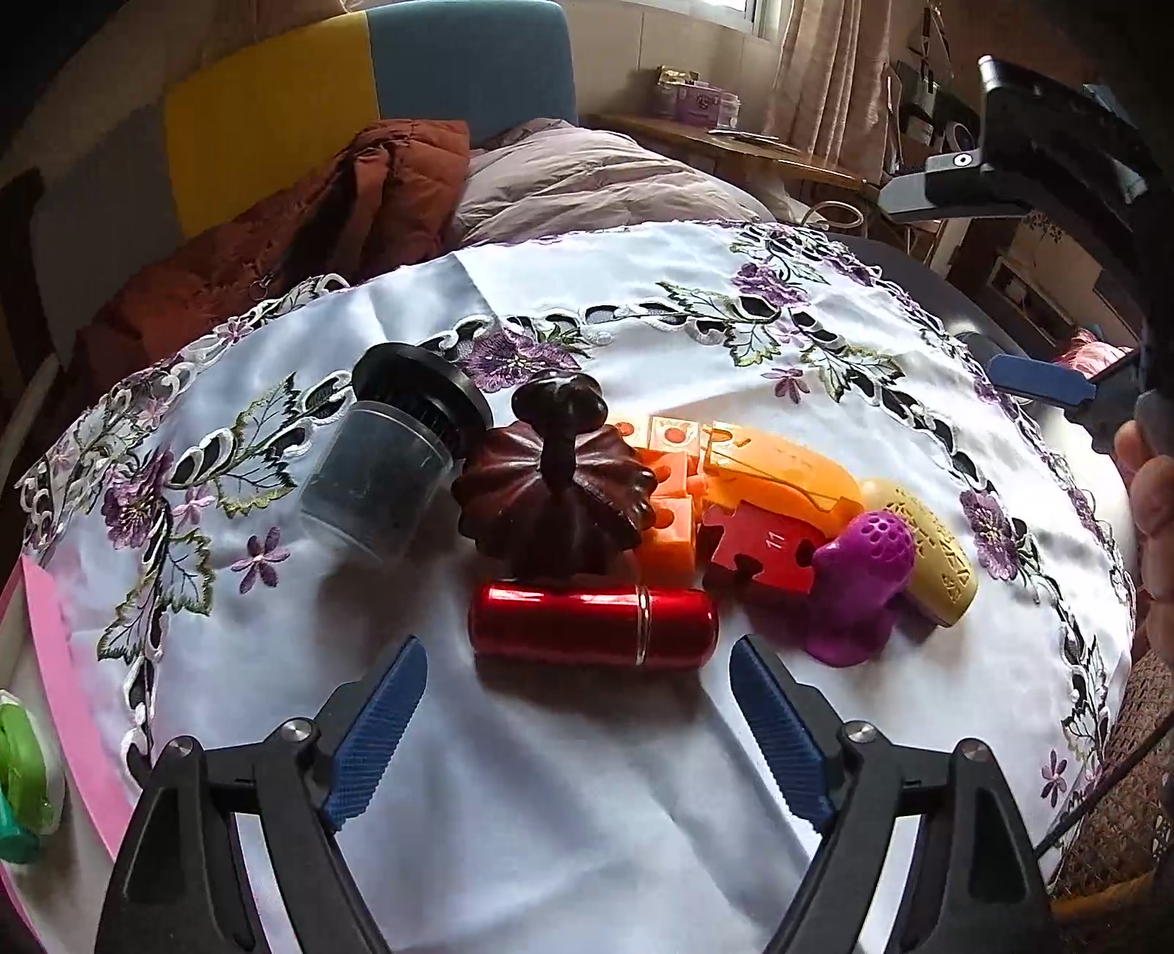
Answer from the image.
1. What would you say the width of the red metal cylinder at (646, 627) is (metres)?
around 0.023 metres
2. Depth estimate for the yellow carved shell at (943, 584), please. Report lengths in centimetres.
around 13.3 centimetres
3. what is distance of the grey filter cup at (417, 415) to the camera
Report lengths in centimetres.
around 13.7 centimetres
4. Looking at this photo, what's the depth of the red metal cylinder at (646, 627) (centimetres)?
around 12.5 centimetres
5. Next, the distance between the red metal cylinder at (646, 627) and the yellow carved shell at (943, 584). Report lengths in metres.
around 0.125 metres
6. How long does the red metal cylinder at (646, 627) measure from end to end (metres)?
around 0.073 metres
